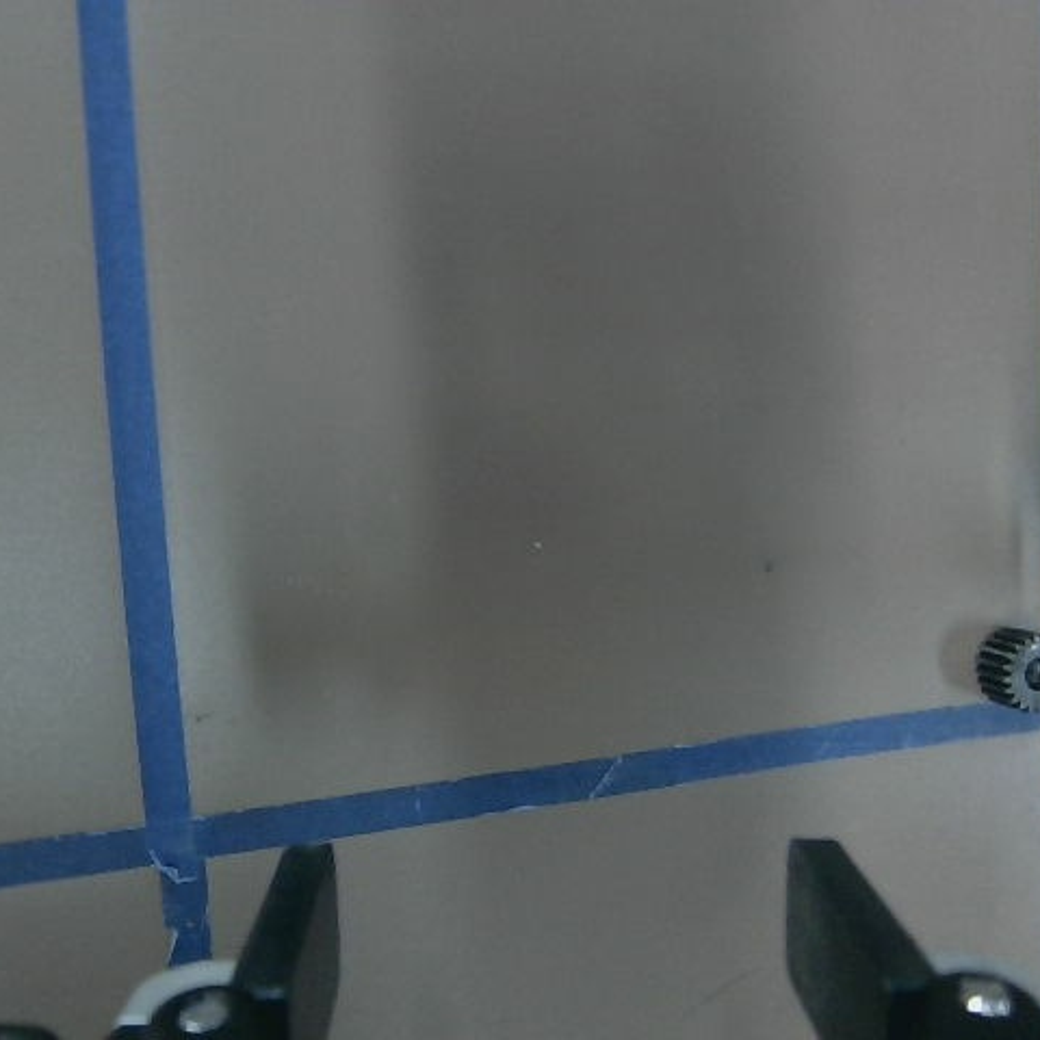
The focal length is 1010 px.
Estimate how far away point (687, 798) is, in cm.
26.7
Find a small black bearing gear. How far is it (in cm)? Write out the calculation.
Position in the image: (1021, 666)
Opposite edges: (1013, 705), (1032, 631)
Apparent size = sqrt((1032 - 1013)^2 + (705 - 631)^2) = 76 px
True size: about 2.2 cm
Depth = focal length * true size / apparent size = 1010 * 2.2 / 76 = 29.2 cm
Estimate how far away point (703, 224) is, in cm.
24.9
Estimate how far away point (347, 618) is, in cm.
23.8
